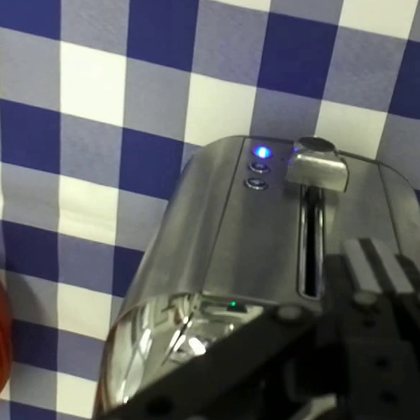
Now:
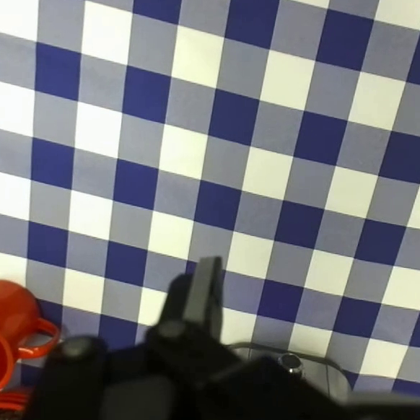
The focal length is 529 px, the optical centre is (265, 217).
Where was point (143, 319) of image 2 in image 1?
[72, 106]
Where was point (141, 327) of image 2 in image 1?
[69, 121]
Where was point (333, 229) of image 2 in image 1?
out of view
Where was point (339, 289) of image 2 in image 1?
[402, 25]
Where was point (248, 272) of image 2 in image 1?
[239, 0]
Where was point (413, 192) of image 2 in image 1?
out of view
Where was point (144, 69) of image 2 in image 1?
out of view
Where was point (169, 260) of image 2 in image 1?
out of view
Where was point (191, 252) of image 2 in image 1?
out of view
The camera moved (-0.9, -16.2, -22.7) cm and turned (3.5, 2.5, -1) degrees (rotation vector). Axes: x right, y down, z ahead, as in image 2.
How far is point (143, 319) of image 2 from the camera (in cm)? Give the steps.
In image 1: (72, 106)
Lens distortion: small
Corrected for the turn = (72, 106) rotated by (-3.5, -2.5, 1) degrees = (49, 134)
Parallax in y = 134 - 319 = -185 px
Pixels from centre = 134 - 217 = -83 px
Depth = (focal length * move down - pixels from centre * move ahead) / parallax = (529 * (-16.2) - (-83) * (-22.7)) / (-185) = (-8569.8 - 1884.1) / (-185) = -10453.9 / (-185) = 56.5 cm
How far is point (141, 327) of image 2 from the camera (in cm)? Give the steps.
In image 1: (69, 121)
Lens distortion: small
Corrected for the turn = (69, 121) rotated by (-3.5, -2.5, 1) degrees = (46, 149)
Parallax in y = 149 - 327 = -178 px
Pixels from centre = 149 - 217 = -68 px
Depth = (focal length * move down - pixels from centre * move ahead) / parallax = (529 * (-16.2) - (-68) * (-22.7)) / (-178) = (-8569.8 - 1543.6) / (-178) = -10113.4 / (-178) = 56.8 cm
